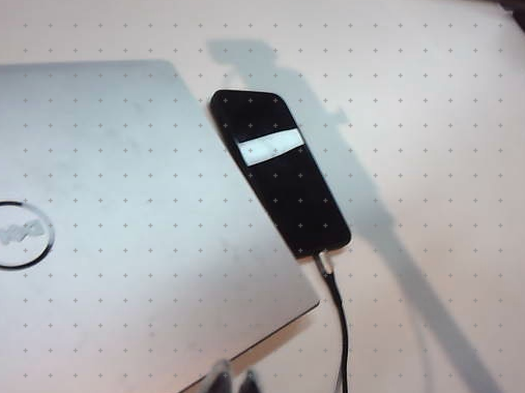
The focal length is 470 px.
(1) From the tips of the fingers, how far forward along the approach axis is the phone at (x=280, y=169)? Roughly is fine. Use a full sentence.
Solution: For the fingertips to be even with the phone at (x=280, y=169), the arm must advance 0.30 m.
